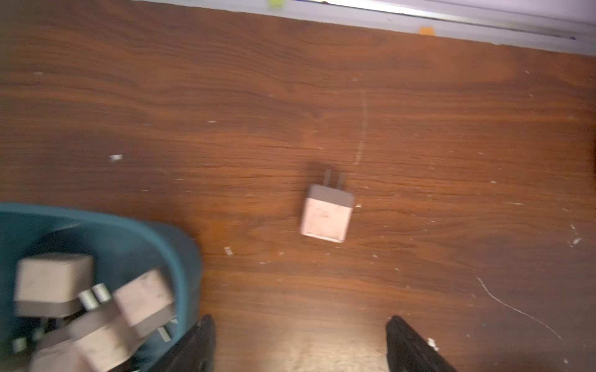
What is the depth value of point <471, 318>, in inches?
9 inches
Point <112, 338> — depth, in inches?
6 inches
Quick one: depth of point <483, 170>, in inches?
9 inches
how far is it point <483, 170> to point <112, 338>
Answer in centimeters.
37 centimeters
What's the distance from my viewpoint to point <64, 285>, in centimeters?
16 centimeters
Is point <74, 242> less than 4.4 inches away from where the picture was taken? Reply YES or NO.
NO
